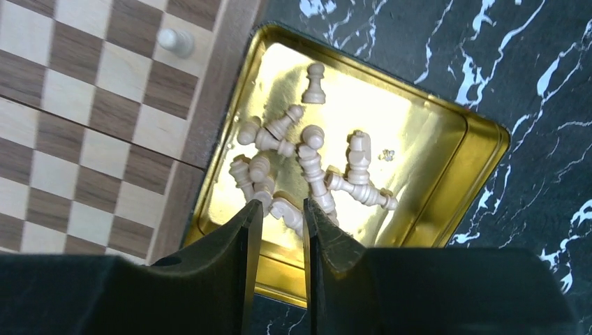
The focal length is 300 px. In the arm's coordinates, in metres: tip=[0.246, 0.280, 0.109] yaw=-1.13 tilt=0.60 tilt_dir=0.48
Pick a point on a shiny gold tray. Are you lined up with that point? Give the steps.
Shiny gold tray: at (433, 139)
Going straight down, the gripper lands at: (287, 163)
Error right in the picture ≈ 0.112 m
Error up in the picture ≈ 0.018 m
Picture right, in the arm's axes = (cos(yaw), sin(yaw)) = (cos(-1.13), sin(-1.13)) = (0.427, -0.904)
Picture up, in the arm's axes = (-sin(yaw), cos(yaw)) = (0.904, 0.427)
Move = error right × picture right + error up × picture up = 0.112 × (0.427, -0.904) + 0.018 × (0.904, 0.427) = (0.064, -0.094) m
Goal = tip + move = (0.246, 0.280) + (0.064, -0.094) = (0.310, 0.186) m
Length of the move = √(0.064² + (-0.094)²) = 0.114 m
Lined up (within 0.02 m)? 0.114 ≥ 0.02, so no
